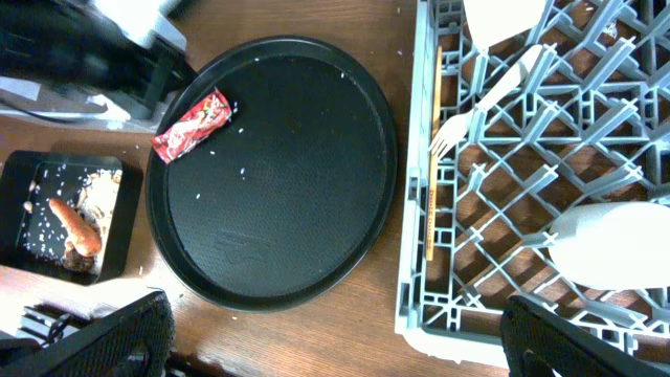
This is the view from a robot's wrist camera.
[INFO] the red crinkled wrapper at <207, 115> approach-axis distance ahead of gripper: 400mm
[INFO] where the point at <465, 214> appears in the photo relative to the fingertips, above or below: above
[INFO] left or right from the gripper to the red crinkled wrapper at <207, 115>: left
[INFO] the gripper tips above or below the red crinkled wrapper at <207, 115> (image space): below
